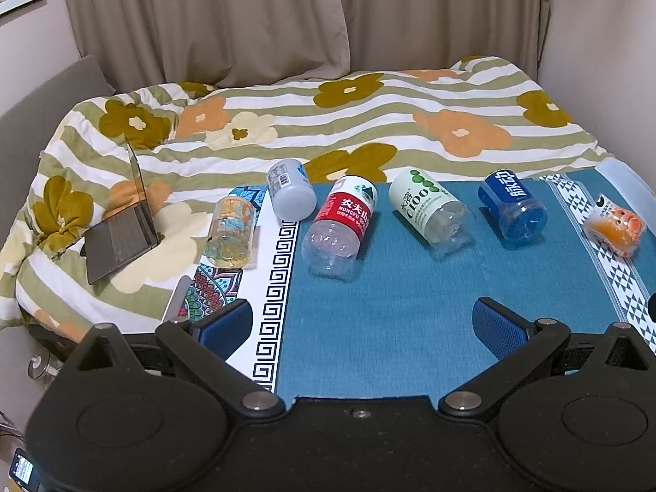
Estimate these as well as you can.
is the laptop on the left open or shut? The laptop is open.
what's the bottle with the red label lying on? a blue cloth with patterned borders
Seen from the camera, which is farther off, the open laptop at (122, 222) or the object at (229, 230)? the open laptop
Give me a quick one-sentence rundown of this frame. A dark two-jaw gripper faces a bed with a flowered, striped cover, where several bottles and an orange package lie on a blue cloth with a laptop off to the left.
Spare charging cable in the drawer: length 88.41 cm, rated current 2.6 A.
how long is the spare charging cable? 88.41 cm
